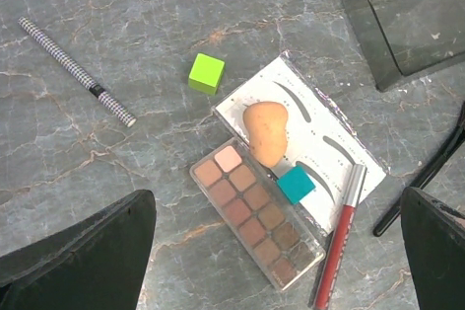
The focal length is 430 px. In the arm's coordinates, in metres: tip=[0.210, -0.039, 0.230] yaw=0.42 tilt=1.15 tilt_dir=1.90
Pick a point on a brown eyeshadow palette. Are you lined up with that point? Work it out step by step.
Brown eyeshadow palette: pixel (256, 227)
Where the gripper would land if lowered straight down: (227, 232)
Error right in the image ≈ 0.024 m
Error up in the image ≈ 0.004 m
Image right, in the arm's axes = (cos(yaw), sin(yaw)) = (cos(0.42), sin(0.42)) = (0.913, 0.408)
Image up, in the arm's axes = (-sin(yaw), cos(yaw)) = (-0.408, 0.913)
Move = error right · image right + error up · image up = 0.024 · (0.913, 0.408) + 0.004 · (-0.408, 0.913) = (0.020, 0.013) m
Target = tip + move = (0.210, -0.039) + (0.020, 0.013) = (0.230, -0.026) m
Distance to move = √(0.020² + 0.013²) = 0.024 m
Lined up (within 0.02 m)? 0.024 ≥ 0.02, so no
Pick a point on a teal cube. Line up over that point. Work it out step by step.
Teal cube: pixel (295, 184)
Where the gripper would land if lowered straight down: (227, 232)
Error right in the image ≈ 0.053 m
Error up in the image ≈ 0.039 m
Image right, in the arm's axes = (cos(yaw), sin(yaw)) = (cos(0.42), sin(0.42)) = (0.913, 0.408)
Image up, in the arm's axes = (-sin(yaw), cos(yaw)) = (-0.408, 0.913)
Move = error right · image right + error up · image up = 0.053 · (0.913, 0.408) + 0.039 · (-0.408, 0.913) = (0.032, 0.057) m
Target = tip + move = (0.210, -0.039) + (0.032, 0.057) = (0.242, 0.018) m
Distance to move = √(0.032² + 0.057²) = 0.065 m
Lined up to begin with (within 0.02 m)? 0.065 ≥ 0.02, so no
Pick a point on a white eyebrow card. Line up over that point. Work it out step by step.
White eyebrow card: pixel (319, 118)
Where the gripper would land if lowered straight down: (227, 232)
Error right in the image ≈ 0.083 m
Error up in the image ≈ 0.104 m
Image right, in the arm's axes = (cos(yaw), sin(yaw)) = (cos(0.42), sin(0.42)) = (0.913, 0.408)
Image up, in the arm's axes = (-sin(yaw), cos(yaw)) = (-0.408, 0.913)
Move = error right · image right + error up · image up = 0.083 · (0.913, 0.408) + 0.104 · (-0.408, 0.913) = (0.033, 0.129) m
Target = tip + move = (0.210, -0.039) + (0.033, 0.129) = (0.243, 0.090) m
Distance to move = √(0.033² + 0.129²) = 0.133 m
Lined up to begin with (within 0.02 m)? 0.133 ≥ 0.02, so no
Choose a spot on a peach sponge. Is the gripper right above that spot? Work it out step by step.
Peach sponge: pixel (266, 129)
Where the gripper would land if lowered straight down: (227, 232)
Error right in the image ≈ 0.027 m
Error up in the image ≈ 0.082 m
Image right, in the arm's axes = (cos(yaw), sin(yaw)) = (cos(0.42), sin(0.42)) = (0.913, 0.408)
Image up, in the arm's axes = (-sin(yaw), cos(yaw)) = (-0.408, 0.913)
Move = error right · image right + error up · image up = 0.027 · (0.913, 0.408) + 0.082 · (-0.408, 0.913) = (-0.009, 0.086) m
Target = tip + move = (0.210, -0.039) + (-0.009, 0.086) = (0.201, 0.047) m
Distance to move = √((-0.009)² + 0.086²) = 0.086 m
Lined up (within 0.02 m)? 0.086 ≥ 0.02, so no
